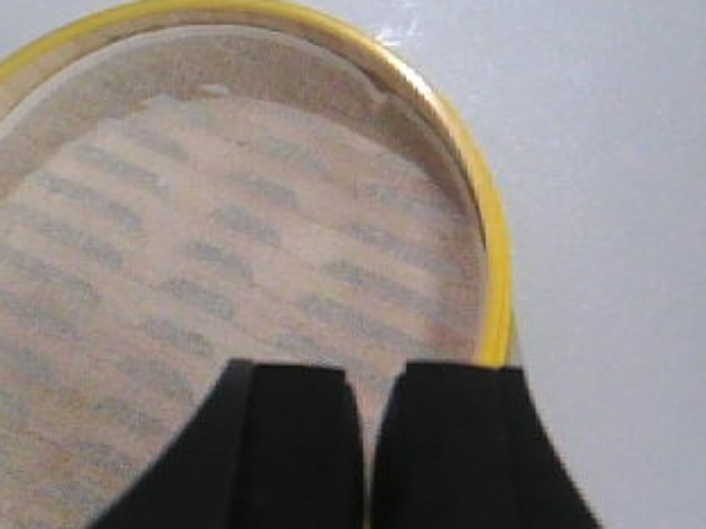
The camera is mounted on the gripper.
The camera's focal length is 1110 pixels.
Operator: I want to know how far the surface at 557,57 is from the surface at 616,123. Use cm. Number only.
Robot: 4
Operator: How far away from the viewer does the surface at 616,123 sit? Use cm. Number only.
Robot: 43
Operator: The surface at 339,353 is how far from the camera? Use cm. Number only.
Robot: 39
